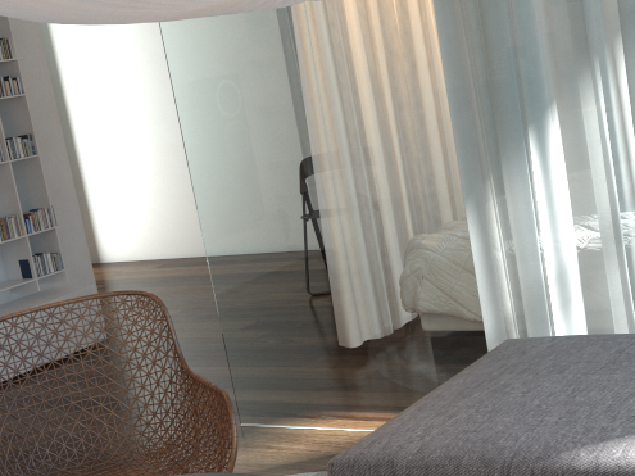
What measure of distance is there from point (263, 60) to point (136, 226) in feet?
17.9

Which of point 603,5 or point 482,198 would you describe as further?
point 482,198

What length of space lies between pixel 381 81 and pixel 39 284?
338cm

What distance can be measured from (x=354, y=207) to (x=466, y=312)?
0.53 m

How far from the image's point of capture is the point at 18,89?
6.17 metres

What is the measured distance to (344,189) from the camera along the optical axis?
152 inches

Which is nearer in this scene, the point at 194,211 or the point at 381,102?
the point at 381,102

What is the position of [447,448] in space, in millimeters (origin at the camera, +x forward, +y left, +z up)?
(2502, -288, -467)

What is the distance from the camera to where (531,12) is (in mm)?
3313

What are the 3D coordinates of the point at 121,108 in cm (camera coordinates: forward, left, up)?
(901, 152, 101)

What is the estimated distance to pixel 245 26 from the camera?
394cm

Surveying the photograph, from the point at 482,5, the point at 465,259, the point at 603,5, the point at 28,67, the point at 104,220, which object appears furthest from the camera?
the point at 104,220

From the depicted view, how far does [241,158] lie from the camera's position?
4086 mm

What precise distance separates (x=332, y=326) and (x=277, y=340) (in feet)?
0.87

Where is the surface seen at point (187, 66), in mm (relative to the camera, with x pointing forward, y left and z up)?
(4136, 462, 618)

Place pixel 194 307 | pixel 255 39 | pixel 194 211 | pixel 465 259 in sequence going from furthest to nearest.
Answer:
pixel 194 211 > pixel 194 307 > pixel 255 39 > pixel 465 259

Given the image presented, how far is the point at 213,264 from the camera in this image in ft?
14.1

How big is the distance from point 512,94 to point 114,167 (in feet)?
20.3

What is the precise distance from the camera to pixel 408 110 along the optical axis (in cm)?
364

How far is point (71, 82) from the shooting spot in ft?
30.4

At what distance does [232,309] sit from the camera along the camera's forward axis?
428cm

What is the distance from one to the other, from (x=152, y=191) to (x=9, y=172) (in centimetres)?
295

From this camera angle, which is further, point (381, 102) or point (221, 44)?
point (221, 44)
